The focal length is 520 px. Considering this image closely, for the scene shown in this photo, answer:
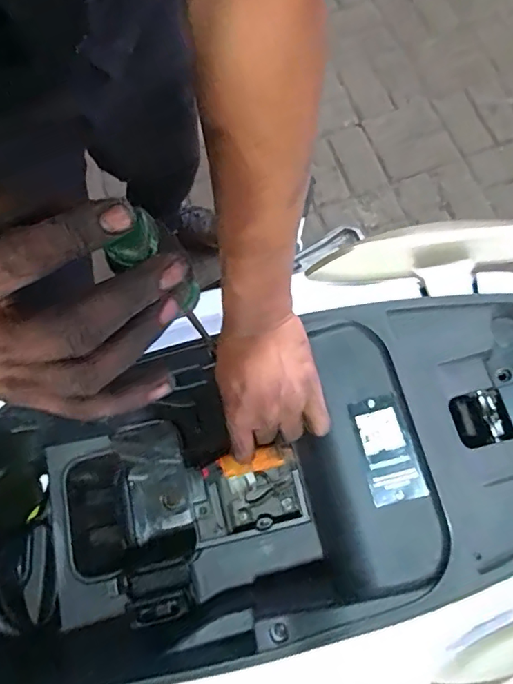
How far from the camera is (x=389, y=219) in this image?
1.361 m

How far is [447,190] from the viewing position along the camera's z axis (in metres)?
1.401

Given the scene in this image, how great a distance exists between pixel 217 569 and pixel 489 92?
145.0 cm

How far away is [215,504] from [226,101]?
18.51 inches

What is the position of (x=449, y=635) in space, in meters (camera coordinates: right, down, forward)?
(0.155, 0.233, 0.444)

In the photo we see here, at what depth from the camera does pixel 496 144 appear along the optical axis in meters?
1.399

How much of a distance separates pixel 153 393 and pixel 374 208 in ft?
4.077

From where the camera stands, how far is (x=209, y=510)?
62.2 cm

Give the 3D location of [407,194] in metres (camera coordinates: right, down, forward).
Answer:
(0.413, -0.407, 1.387)

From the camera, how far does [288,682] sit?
485 mm

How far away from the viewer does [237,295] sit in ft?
1.325

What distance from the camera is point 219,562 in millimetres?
593

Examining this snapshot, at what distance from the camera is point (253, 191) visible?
0.328 m

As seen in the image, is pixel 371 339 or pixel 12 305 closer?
pixel 12 305

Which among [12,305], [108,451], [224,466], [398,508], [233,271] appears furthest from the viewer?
[108,451]

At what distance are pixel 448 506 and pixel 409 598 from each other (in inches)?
2.86

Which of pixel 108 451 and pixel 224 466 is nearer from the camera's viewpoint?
pixel 224 466

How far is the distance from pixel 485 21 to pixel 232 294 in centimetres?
160.8

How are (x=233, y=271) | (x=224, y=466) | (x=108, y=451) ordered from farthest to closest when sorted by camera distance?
(x=108, y=451)
(x=224, y=466)
(x=233, y=271)

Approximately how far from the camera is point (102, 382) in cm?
22.0

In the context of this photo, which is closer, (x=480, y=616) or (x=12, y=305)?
(x=12, y=305)

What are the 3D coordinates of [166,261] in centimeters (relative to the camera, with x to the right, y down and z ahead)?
(-3.9, -3.6, 22.2)

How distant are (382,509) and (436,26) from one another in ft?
5.387
